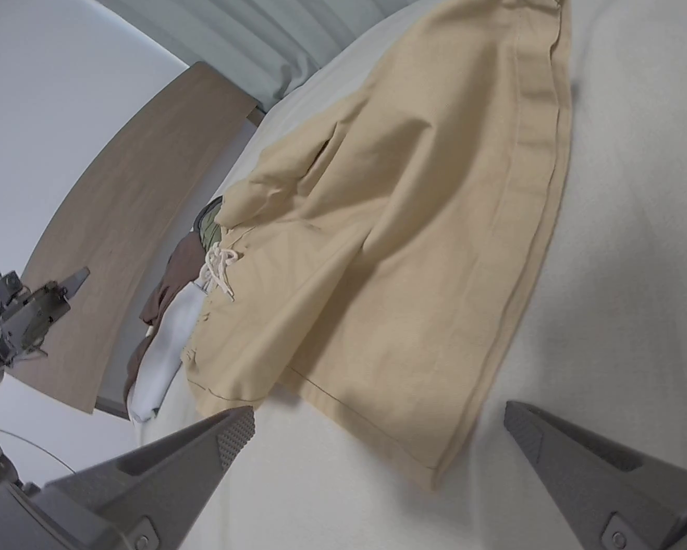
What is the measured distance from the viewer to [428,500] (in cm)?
8.0

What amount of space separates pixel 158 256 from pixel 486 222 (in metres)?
1.090

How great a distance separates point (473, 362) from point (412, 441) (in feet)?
0.134

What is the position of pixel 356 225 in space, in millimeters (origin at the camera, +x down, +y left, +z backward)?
(-29, -7, -162)

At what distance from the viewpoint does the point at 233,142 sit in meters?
1.180

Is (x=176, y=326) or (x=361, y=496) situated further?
(x=176, y=326)

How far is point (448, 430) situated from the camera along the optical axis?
0.288 feet

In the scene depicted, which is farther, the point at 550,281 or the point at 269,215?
the point at 269,215

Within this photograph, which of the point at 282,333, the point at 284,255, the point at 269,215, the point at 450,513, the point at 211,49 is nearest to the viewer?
the point at 450,513

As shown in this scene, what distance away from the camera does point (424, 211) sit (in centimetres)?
13.5

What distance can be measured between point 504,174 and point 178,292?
511 millimetres

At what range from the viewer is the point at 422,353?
112 millimetres

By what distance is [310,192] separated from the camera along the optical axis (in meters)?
0.210

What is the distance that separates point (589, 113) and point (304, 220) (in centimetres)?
21.4

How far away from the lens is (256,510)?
0.141 meters

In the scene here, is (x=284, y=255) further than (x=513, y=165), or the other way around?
(x=284, y=255)

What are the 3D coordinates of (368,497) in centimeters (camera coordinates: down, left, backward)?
(9.7, -0.8, -9.7)

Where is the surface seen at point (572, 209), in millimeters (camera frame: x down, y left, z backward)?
(-27, -92, -84)

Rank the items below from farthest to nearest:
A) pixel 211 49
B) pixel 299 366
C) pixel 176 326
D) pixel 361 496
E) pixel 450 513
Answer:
pixel 211 49
pixel 176 326
pixel 299 366
pixel 361 496
pixel 450 513

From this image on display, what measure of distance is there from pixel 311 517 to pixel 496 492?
0.098 m

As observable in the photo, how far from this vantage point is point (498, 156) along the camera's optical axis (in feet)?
0.391

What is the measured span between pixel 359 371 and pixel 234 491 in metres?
0.150

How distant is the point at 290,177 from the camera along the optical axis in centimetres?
21.7
